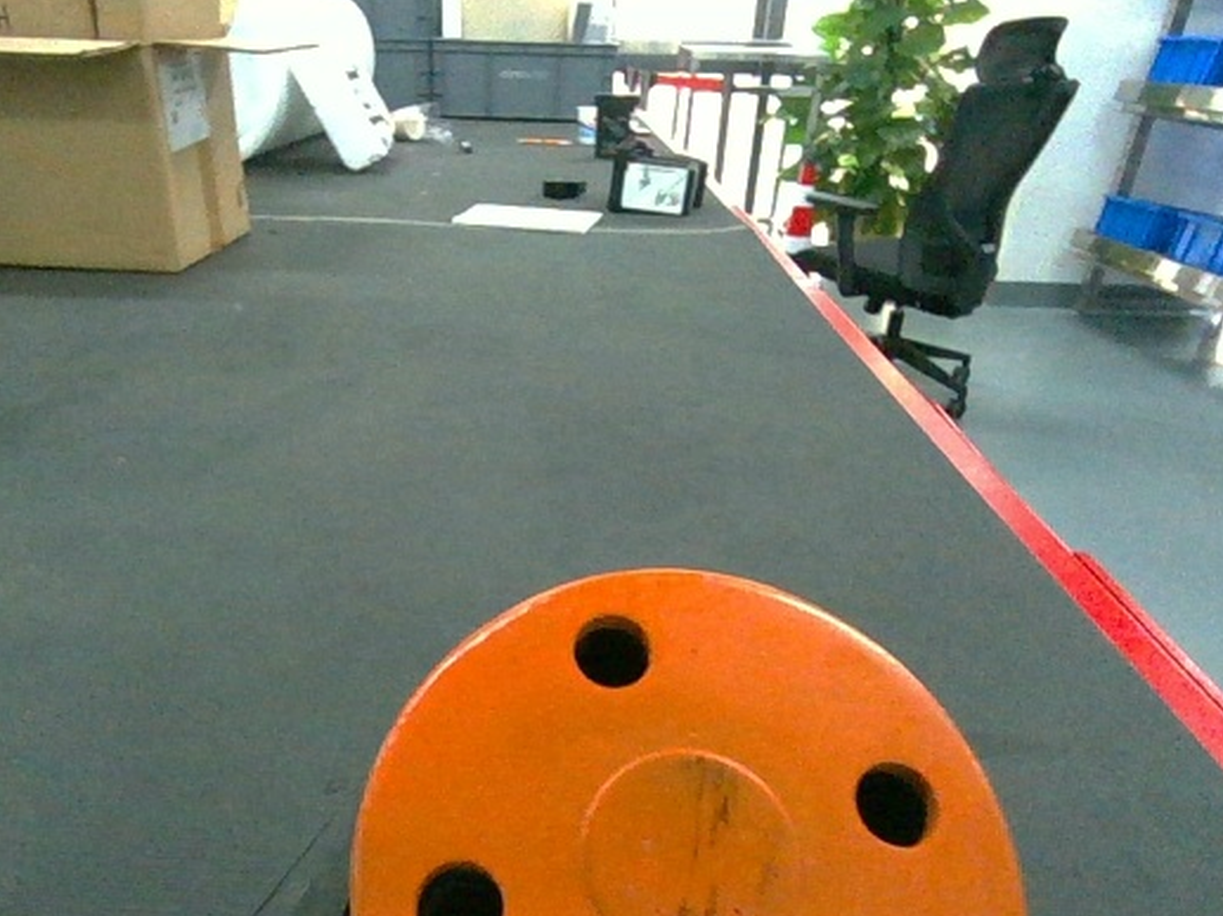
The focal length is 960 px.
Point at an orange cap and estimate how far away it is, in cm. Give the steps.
Pixel: (694, 853)
Edge pixels: (356, 847), (1011, 847)
Size in pixels = 1011 - 356 = 655 px
Actual size ≈ 4.6 cm
Distance from the camera = focal length · actual size / size in pixels = 960 · 4.6 / 655 = 6.7 cm
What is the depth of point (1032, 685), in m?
0.489
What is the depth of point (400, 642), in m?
0.501
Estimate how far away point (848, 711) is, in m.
0.068
